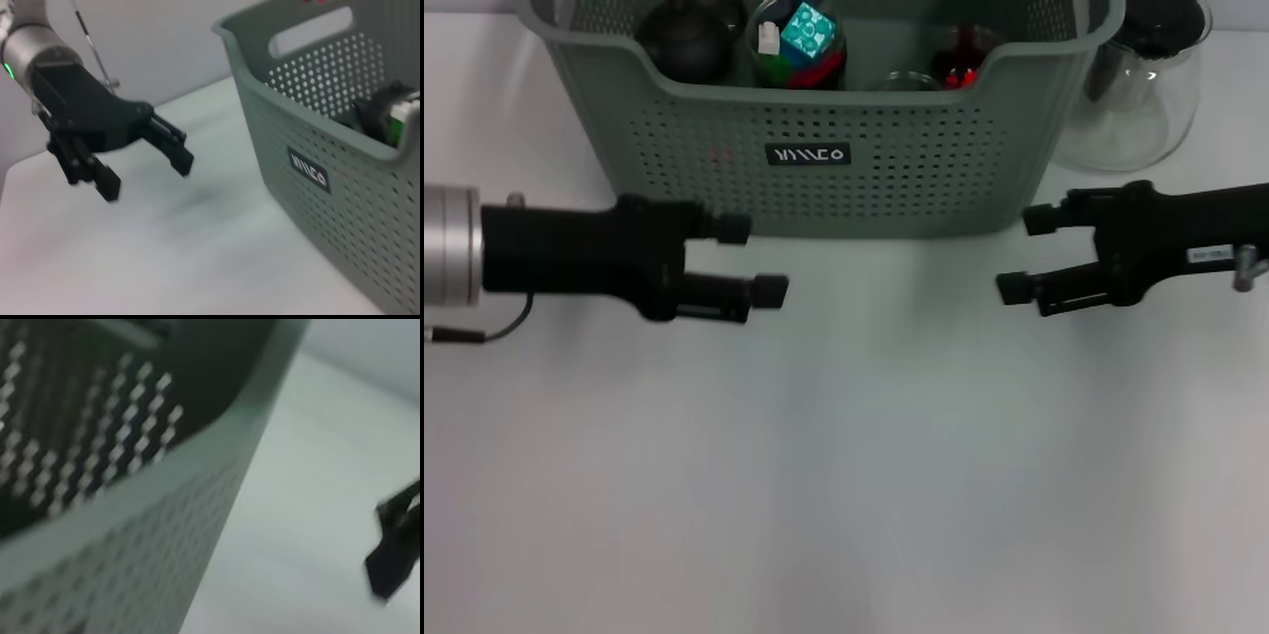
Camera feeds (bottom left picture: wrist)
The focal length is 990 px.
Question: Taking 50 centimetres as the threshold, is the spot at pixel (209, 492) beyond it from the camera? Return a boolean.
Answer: False

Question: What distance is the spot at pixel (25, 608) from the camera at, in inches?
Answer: It's 9.0 inches away.

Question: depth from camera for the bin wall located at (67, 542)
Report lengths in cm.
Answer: It's roughly 21.4 centimetres from the lens.

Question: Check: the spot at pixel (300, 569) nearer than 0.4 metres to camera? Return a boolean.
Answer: False

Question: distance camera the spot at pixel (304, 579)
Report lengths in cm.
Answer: Looks like 53.6 centimetres.

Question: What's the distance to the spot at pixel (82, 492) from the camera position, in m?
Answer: 0.445 metres, roughly.

